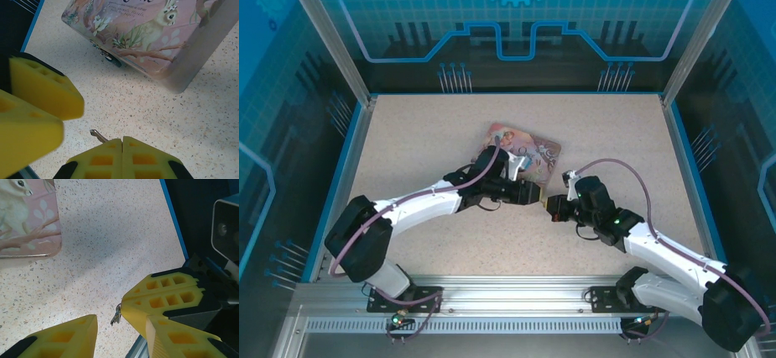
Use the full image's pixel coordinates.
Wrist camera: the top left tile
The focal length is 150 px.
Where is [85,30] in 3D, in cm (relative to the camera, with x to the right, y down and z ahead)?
(-5.2, -9.0, 21.8)

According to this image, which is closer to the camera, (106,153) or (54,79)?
(106,153)

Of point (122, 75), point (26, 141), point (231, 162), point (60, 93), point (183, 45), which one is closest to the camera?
point (26, 141)

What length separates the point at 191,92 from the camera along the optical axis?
19.2cm

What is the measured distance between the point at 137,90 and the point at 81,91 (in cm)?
13.7

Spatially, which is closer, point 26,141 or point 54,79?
point 26,141

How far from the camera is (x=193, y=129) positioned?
0.179m

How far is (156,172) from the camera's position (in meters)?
0.059

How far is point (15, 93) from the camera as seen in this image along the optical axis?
4.23 inches

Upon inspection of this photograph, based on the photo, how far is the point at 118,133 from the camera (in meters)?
0.236

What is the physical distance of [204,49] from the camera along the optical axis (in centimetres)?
16.2

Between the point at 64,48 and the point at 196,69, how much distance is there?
35.0 cm

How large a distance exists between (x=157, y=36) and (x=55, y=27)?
445mm

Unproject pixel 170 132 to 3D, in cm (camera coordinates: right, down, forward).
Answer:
(6.7, 5.6, 19.3)

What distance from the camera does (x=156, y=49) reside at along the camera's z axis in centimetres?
14.0

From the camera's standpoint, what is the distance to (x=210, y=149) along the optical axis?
16.4 centimetres
